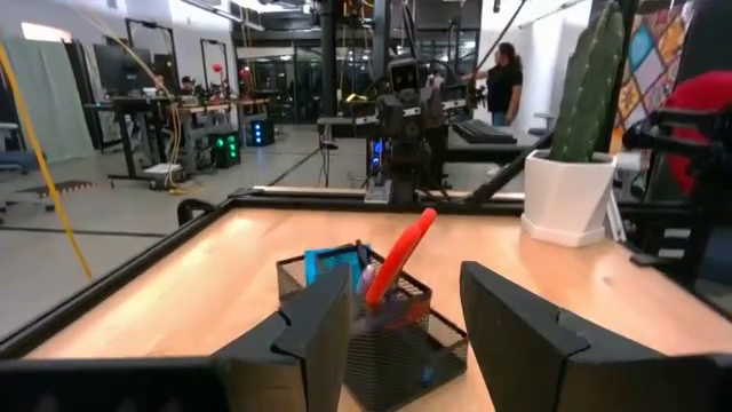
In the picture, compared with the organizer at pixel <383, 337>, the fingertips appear higher.
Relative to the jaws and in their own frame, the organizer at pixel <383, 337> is 0.0 centimetres left, 12.2 centimetres down and 12.4 centimetres forward.
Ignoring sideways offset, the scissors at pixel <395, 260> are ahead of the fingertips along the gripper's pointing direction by 11.8 centimetres.
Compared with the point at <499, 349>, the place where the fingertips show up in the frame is higher.
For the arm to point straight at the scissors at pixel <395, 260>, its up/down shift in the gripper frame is 5.7 centimetres down.
